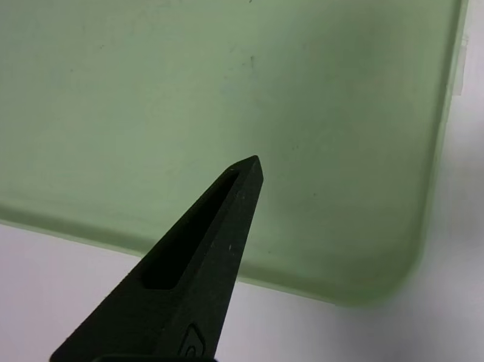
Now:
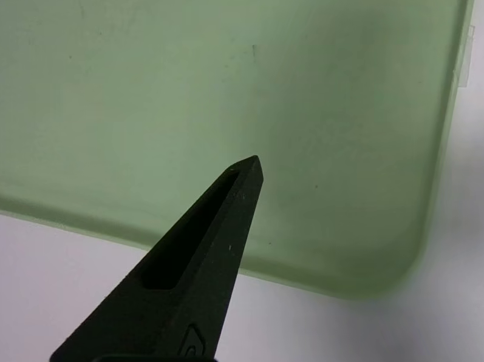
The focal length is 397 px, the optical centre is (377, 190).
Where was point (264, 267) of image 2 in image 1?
[264, 275]
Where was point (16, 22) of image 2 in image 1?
[16, 34]
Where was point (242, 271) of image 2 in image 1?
[242, 277]
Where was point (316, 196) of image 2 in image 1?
[313, 202]
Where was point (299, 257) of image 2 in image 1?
[298, 263]
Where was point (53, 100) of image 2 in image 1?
[53, 111]
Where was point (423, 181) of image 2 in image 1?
[420, 186]
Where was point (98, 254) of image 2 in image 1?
[100, 262]
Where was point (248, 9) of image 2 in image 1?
[244, 17]
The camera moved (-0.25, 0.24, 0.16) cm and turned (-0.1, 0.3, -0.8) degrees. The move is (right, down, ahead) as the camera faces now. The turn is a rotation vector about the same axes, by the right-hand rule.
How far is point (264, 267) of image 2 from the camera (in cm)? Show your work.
In image 1: (264, 275)
Lens distortion: small
Corrected for the turn = (264, 275) rotated by (0.1, -0.3, 0.8) degrees = (261, 273)
Disparity in y = 273 - 267 = 6 px, too small to triangulate
Depth by eye: about 20.5 cm
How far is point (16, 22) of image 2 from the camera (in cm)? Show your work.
In image 1: (16, 34)
Lens distortion: small
Corrected for the turn = (16, 34) rotated by (0.1, -0.3, 0.8) degrees = (14, 27)
Disparity in y = 27 - 22 = 5 px, too small to triangulate
Depth by eye: about 23.9 cm
